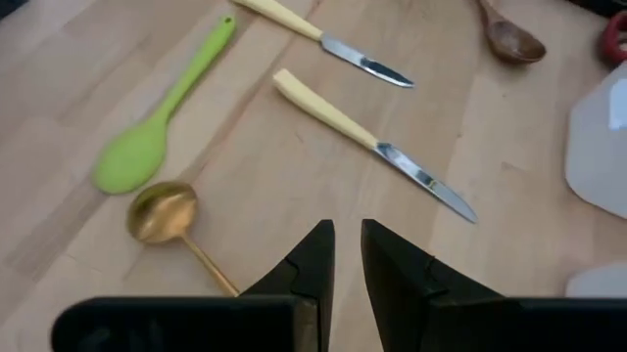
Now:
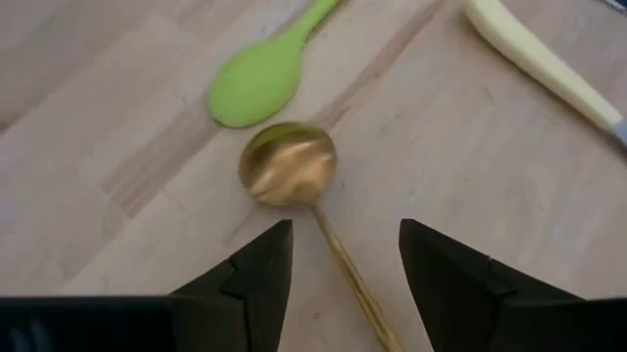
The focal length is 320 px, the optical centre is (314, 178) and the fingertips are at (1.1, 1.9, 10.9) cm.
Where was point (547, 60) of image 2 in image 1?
[330, 112]
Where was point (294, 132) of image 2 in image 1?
[165, 189]
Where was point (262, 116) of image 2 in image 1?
[139, 182]
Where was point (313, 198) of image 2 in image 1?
[185, 232]
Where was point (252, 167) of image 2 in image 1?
[136, 220]
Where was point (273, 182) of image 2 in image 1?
[155, 227]
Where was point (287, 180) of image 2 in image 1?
[166, 224]
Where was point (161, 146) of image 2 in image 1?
[56, 219]
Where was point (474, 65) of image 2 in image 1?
[289, 120]
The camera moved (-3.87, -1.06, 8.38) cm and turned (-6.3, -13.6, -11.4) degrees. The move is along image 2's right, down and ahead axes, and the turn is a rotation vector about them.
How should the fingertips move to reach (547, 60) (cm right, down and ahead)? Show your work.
Same point in image 1: (330, 112)
Lens distortion: small
Corrected for the turn = (330, 112) rotated by (6.3, 13.6, 11.4) degrees = (428, 83)
Shift in x = 428 - 547 = -119 px
Pixels from centre = 428 - 314 = 114 px
Depth = (focal length × move right - pixels from centre × move ahead) / shift = (320 × (-3.87) - 114 × 8.38) / (-119) = (-1238.4 - 955.32) / (-119) = -2193.72 / (-119) = 18.4 cm
Right of the camera ≈ 13.5 cm
Down from the camera ≈ -7.0 cm
From the fingertips = (right, down, depth) - fingertips = (13.5, -7.0, 18.4) - (1.1, 1.9, 10.9) = (12.4, -8.9, 7.5) cm
Between the fingers? no
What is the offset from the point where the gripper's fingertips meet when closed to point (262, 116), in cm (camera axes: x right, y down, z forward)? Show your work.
Same point in image 1: (139, 182)
Lens distortion: small
Corrected for the turn = (139, 182) rotated by (6.3, 13.6, 11.4) degrees = (232, 123)
Shift in x = 232 - 262 = -30 px
Pixels from centre = 232 - 314 = -82 px
Depth = (focal length × move right - pixels from centre × move ahead) / shift = (320 × (-3.87) - (-82) × 8.38) / (-30) = (-1238.4 - (-687.16)) / (-30) = -551.24 / (-30) = 18.4 cm
Right of the camera = (x - centre x) × depth / focal length = (262 - 314) × 18.4 / 320 = -3.0 cm
Down from the camera = (y - centre y) × depth / focal length = (116 - 178) × 18.4 / 320 = -3.6 cm
From the fingertips = (right, down, depth) - fingertips = (-3.0, -3.6, 18.4) - (1.1, 1.9, 10.9) = (-4.1, -5.5, 7.5) cm
Between the fingers? no
